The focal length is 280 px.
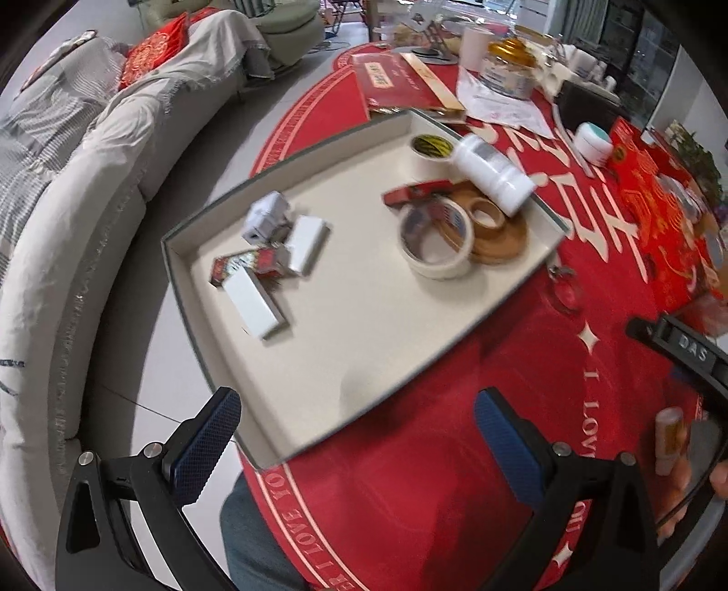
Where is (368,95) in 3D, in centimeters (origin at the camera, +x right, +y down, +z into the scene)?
(1.4, -27.2, 27.6)

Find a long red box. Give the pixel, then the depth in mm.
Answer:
(401, 86), 284 mm

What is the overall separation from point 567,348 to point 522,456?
15.7 centimetres

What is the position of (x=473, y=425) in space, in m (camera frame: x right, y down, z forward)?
(0.076, 0.076, 0.162)

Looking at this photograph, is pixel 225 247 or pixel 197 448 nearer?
pixel 197 448

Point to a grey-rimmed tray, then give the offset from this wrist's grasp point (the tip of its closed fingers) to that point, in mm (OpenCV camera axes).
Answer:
(318, 387), offset (-25, 15, 45)

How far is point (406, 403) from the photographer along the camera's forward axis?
171 millimetres

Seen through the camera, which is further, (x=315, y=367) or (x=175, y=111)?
(x=175, y=111)

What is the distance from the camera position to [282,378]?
0.179 metres

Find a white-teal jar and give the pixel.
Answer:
(591, 143)

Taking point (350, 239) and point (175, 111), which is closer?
point (350, 239)

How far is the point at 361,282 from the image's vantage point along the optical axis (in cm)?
19.9

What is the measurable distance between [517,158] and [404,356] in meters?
0.268

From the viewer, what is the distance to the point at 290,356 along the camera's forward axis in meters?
0.184

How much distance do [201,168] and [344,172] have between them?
100.3 centimetres

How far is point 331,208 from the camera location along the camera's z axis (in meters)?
0.228

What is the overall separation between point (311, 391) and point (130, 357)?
815 mm

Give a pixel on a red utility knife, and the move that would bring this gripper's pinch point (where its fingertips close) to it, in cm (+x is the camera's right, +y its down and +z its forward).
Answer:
[409, 193], offset (3.3, -10.7, 3.0)

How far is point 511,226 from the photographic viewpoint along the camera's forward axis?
0.202 m

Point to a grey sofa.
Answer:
(68, 191)

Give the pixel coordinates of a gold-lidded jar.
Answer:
(509, 65)

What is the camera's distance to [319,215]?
0.225 m

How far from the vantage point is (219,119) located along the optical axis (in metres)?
1.046
